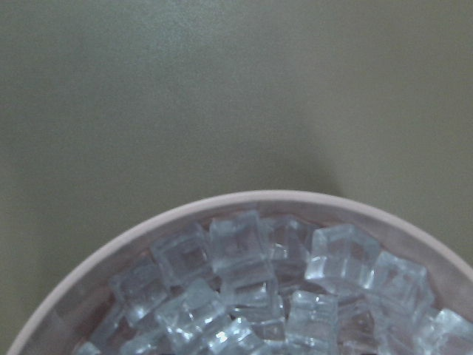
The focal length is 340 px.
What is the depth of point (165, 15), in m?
0.22
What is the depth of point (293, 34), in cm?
22.1
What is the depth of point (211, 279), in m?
0.14
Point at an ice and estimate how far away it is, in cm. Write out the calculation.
Pixel: (311, 327)
Edges: (287, 322), (336, 322)
Size in pixels = 336 - 287 = 49 px
Real size: about 2.3 cm
Distance = focal length * real size / size in pixels = 340 * 2.3 / 49 = 16.0 cm
